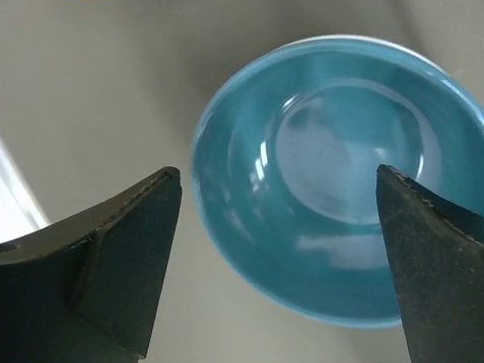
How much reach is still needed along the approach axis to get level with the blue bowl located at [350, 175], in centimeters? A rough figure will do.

About 2 cm along the axis.

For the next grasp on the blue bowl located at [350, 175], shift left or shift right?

Pretty sure it's right.

